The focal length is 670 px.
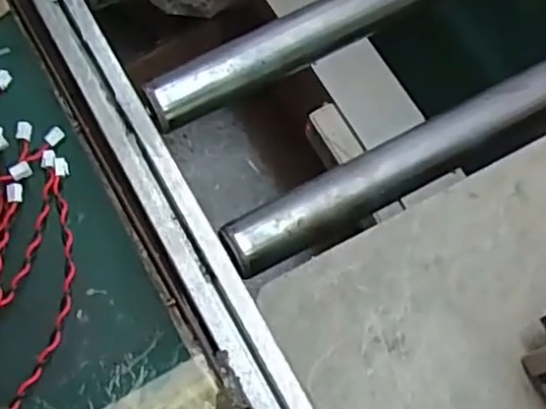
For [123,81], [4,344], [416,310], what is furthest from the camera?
[123,81]

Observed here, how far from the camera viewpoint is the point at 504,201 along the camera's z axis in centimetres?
55.2

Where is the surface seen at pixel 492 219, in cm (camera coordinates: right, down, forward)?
(17.1, 1.3, 54.5)

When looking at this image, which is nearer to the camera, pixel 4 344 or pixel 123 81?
pixel 4 344

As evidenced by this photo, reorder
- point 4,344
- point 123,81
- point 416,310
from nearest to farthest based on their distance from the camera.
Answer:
point 4,344 → point 416,310 → point 123,81

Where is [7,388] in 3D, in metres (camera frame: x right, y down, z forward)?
(-0.186, 0.130, 0.452)

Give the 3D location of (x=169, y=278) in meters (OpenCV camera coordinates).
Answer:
(-0.077, 0.056, 0.495)

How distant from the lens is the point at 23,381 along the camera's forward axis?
45.2cm

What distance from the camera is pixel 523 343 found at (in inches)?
20.04

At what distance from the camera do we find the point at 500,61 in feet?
5.11

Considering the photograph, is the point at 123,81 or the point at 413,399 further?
the point at 123,81

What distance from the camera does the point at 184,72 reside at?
59.9 centimetres

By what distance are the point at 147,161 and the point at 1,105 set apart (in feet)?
0.41

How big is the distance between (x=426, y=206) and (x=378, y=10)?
210mm

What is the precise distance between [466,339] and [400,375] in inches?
2.24

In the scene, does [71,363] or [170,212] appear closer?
[71,363]

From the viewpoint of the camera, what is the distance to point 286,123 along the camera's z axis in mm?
1239

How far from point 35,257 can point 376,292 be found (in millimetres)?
257

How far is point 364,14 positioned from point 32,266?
37.5cm

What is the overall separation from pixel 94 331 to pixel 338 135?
0.45 metres

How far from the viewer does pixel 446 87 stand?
1525 millimetres

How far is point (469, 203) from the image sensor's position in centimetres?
54.8

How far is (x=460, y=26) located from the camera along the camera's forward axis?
1.52 metres
